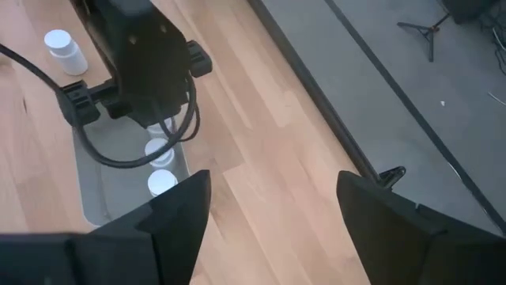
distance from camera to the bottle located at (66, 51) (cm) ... 40.7
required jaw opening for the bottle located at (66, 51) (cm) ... 4.2
